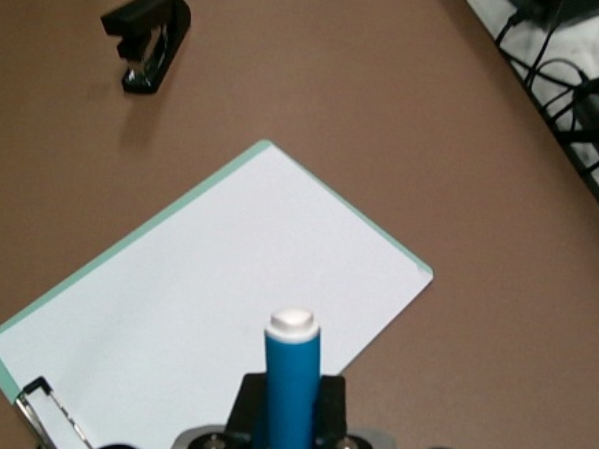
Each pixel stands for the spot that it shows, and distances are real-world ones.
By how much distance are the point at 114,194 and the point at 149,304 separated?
0.127 m

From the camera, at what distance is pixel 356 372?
0.408 metres

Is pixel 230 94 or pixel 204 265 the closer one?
pixel 204 265

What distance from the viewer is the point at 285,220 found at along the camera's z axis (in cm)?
48.6

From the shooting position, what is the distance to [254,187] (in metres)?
0.509

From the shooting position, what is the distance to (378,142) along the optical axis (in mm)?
535

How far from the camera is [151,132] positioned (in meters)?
0.556

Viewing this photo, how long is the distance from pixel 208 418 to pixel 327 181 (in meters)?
0.236

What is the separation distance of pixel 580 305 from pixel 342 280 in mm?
198

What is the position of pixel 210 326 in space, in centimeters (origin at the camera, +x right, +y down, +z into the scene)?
(-7.0, 8.2, 43.3)

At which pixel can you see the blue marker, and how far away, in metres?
(294, 435), 0.147 metres

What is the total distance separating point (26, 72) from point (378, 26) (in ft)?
1.351

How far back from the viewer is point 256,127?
0.555 m

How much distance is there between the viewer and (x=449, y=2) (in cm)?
66.1

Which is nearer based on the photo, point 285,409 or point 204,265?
point 285,409

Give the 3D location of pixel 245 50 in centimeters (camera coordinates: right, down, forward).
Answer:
(-6.3, -20.4, 62.3)

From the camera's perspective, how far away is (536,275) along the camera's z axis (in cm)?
44.5

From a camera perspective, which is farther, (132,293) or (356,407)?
(132,293)
